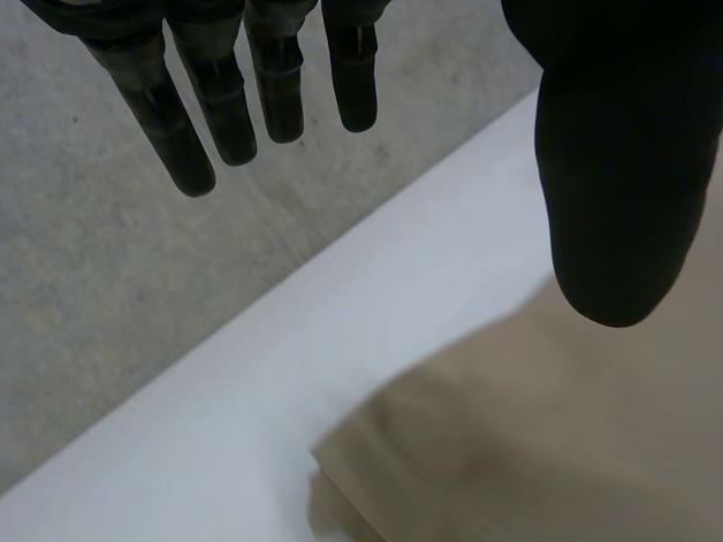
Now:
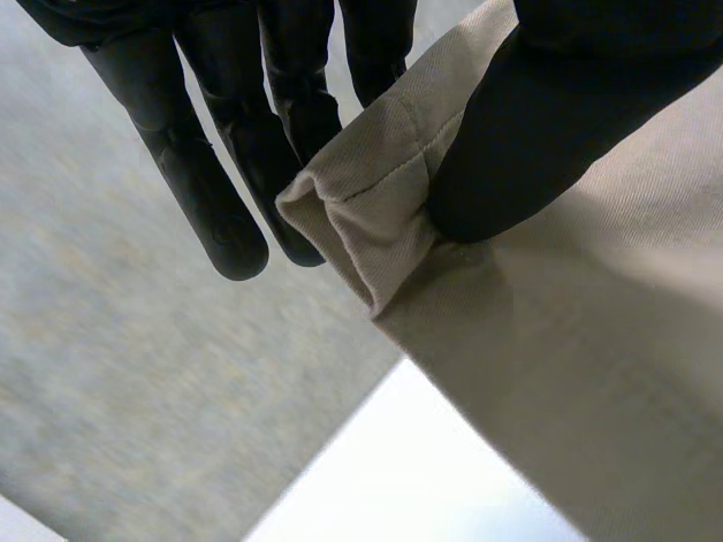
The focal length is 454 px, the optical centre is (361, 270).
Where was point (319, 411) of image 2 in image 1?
[151, 340]
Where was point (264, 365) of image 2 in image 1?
[89, 275]
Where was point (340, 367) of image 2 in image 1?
[185, 295]
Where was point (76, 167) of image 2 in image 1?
out of view
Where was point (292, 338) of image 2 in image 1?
[132, 251]
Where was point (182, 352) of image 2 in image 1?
out of view
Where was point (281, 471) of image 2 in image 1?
[92, 402]
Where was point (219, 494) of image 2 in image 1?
[2, 419]
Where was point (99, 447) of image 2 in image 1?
out of view
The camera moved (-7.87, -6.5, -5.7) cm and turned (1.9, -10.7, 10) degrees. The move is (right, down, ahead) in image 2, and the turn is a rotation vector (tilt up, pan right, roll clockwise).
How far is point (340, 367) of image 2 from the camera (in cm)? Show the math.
Match in image 1: (185, 295)
Lens distortion: small
With the camera's turn undone = (185, 295) rotated by (-1.9, 10.7, -10) degrees = (284, 330)
Disparity in x = 284 − 340 = -56 px
Pixels from centre = 284 − 361 = -77 px
Depth = (focal length × move right − pixels from centre × move ahead) / disparity = (454 × (-7.87) − (-77) × (-5.7)) / (-56) = (-3572.98 − 438.9) / (-56) = -4011.88 / (-56) = 71.6 cm
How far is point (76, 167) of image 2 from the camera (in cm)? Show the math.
Match in image 1: out of view, so can't triangulate
Estimated depth ≈ 58.7 cm
